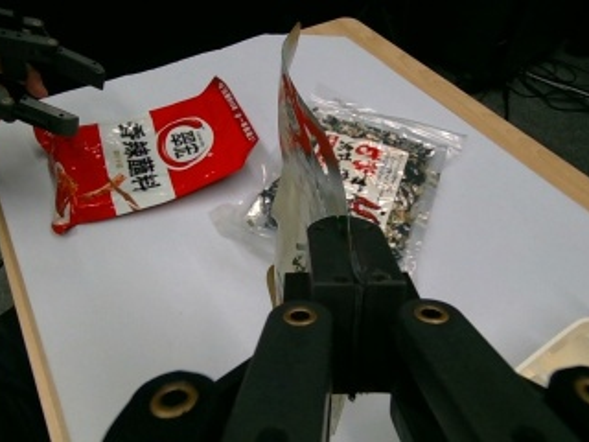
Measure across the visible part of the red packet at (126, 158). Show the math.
True size ≈ 20.0 cm
Opposite edges: (54, 179), (249, 124)
Apparent size = √((249 − 54)² + (179 − 124)²) = 203 px
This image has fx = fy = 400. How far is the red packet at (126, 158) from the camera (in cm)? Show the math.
Distance from the camera = focal length × true size ÷ apparent size = 400 × 20.0 ÷ 203 = 39.4 cm
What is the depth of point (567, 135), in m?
1.573
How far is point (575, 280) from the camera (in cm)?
36.8
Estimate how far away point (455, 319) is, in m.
0.070
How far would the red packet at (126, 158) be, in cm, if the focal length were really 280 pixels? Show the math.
Distance from the camera = focal length × true size ÷ apparent size = 280 × 20.0 ÷ 203 = 27.6 cm
